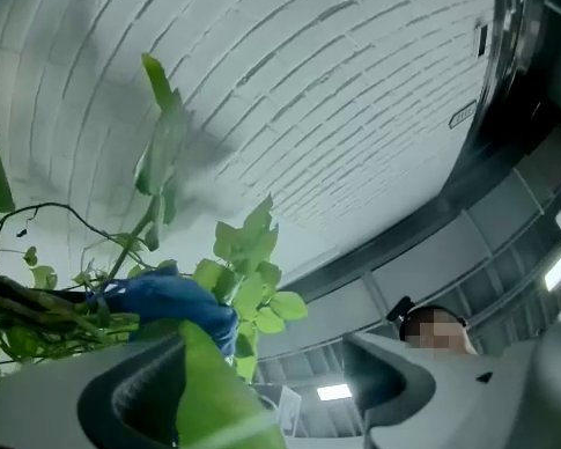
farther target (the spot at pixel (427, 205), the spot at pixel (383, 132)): the spot at pixel (427, 205)
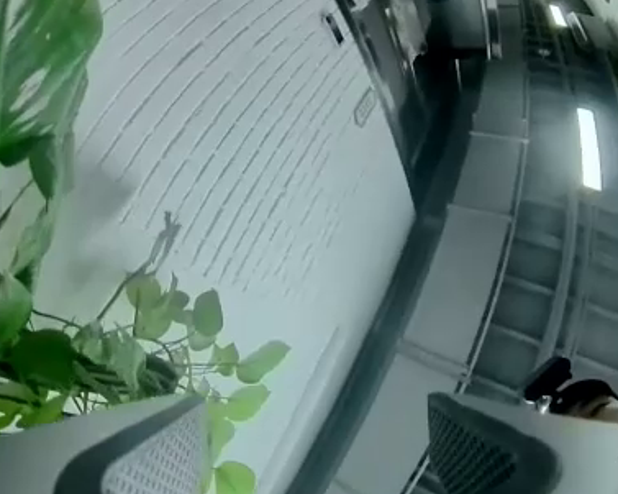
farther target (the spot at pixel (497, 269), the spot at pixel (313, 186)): the spot at pixel (497, 269)
